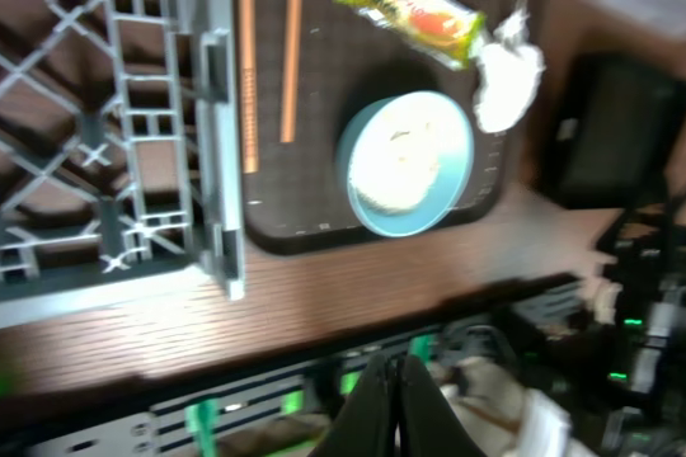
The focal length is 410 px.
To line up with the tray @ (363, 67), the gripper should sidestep left.
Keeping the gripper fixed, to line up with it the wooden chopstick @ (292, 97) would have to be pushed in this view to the right.
